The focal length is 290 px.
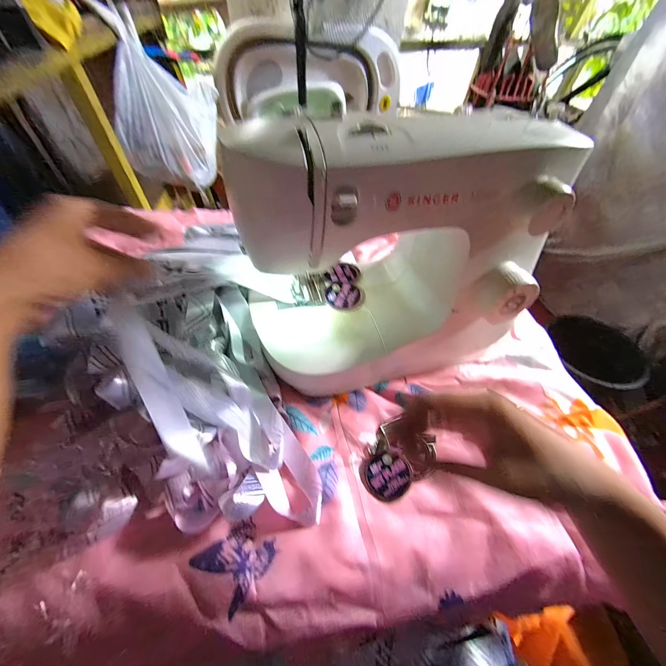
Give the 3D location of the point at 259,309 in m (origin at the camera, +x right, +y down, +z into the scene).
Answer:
(-0.091, -0.029, 0.362)

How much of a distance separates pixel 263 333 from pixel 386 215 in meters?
0.185

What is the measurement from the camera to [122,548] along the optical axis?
0.865ft

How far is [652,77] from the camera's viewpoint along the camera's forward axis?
3.018 feet

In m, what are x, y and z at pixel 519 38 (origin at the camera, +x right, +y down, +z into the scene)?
(0.814, -1.288, 1.279)

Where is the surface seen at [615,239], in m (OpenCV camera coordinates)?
(1.072, -0.356, 1.109)

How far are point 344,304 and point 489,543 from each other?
0.962 feet

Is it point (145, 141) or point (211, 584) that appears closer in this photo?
point (211, 584)

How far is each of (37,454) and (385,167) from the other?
410 millimetres

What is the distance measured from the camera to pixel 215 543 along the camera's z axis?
0.273 metres

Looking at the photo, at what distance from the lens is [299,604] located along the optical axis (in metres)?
0.258

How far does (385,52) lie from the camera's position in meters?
1.272

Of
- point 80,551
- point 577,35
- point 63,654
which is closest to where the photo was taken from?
point 63,654

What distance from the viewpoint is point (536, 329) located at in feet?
1.611

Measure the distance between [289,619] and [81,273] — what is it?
0.326m

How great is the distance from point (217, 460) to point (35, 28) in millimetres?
841

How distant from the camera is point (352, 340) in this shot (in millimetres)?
342

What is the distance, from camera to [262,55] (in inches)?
49.50

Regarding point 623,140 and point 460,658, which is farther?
point 623,140

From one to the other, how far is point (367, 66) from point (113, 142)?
117.5cm

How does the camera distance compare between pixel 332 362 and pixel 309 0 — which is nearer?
pixel 332 362

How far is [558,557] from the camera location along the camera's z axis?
0.919 ft

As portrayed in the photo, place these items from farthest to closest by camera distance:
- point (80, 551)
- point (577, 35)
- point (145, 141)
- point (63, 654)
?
point (577, 35) → point (145, 141) → point (80, 551) → point (63, 654)
